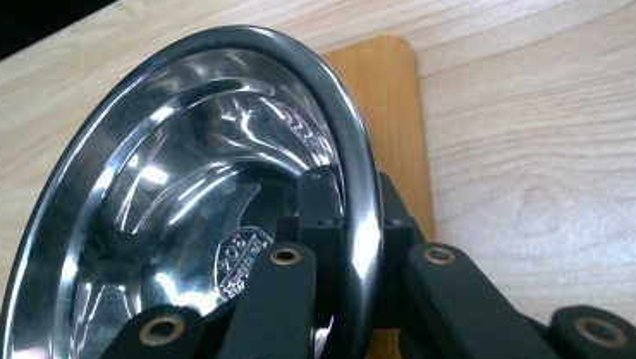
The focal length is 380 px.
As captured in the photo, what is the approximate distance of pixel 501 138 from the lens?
0.386 ft

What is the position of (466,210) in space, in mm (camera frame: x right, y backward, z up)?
(45, -115, -9)

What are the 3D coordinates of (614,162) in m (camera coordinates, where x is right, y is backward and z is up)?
(0.080, -0.102, 0.005)

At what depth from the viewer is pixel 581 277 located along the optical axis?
97 mm

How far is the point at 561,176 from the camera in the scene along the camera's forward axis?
10.7 cm

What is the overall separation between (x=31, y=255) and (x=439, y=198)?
0.15 meters

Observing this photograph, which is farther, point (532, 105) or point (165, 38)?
point (165, 38)

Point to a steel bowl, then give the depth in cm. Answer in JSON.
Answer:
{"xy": [205, 201], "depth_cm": 15.5}

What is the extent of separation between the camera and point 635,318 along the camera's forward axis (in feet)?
0.30

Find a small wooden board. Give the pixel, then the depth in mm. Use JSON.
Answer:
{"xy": [389, 115], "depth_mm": 134}

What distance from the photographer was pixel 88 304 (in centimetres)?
14.6

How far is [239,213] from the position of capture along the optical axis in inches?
5.56

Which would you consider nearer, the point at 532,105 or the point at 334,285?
the point at 334,285

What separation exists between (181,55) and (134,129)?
4.6 cm

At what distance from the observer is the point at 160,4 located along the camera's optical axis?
245 millimetres

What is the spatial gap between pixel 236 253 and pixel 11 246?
0.612 ft

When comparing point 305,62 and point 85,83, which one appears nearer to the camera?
point 305,62

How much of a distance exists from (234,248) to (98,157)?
7.7 cm

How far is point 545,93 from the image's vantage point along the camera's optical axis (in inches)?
4.57
